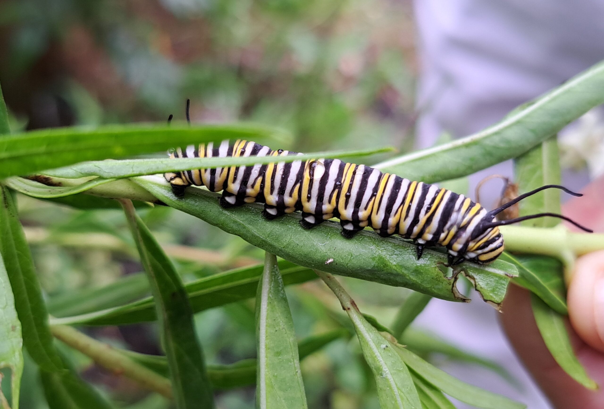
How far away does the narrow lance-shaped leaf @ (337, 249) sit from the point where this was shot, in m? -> About 0.072 m.
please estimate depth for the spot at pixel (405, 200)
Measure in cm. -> About 8.2 cm from the camera.
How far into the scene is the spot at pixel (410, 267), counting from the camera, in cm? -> I'd estimate 7.1 cm.
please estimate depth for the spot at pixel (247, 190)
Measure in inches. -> 3.1 in.
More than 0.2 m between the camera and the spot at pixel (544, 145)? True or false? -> false
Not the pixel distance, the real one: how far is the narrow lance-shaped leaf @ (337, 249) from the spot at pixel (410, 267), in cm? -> Just about 0.9 cm.
